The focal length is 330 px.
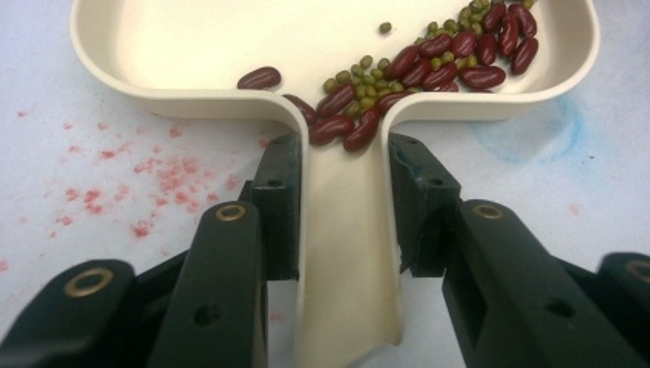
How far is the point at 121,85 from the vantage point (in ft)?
0.299

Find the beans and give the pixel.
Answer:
[417,65]

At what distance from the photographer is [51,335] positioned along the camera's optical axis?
38mm

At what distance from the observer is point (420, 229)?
7.1cm

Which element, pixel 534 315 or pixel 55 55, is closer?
pixel 534 315

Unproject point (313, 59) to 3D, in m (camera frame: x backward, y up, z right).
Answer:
(-0.118, 0.045, -0.004)

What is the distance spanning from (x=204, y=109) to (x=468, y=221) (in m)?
0.077

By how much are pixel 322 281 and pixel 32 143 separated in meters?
0.113

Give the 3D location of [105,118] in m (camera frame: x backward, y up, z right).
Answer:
(-0.120, 0.024, -0.080)

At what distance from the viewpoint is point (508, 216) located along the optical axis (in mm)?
64

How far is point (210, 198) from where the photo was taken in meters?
0.114

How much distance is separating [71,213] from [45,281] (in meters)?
0.022

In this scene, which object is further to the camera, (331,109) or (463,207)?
(331,109)

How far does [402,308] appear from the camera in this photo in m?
0.092

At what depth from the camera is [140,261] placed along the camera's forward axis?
10.8 cm

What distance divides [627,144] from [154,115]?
176mm

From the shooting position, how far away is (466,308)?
0.062 meters
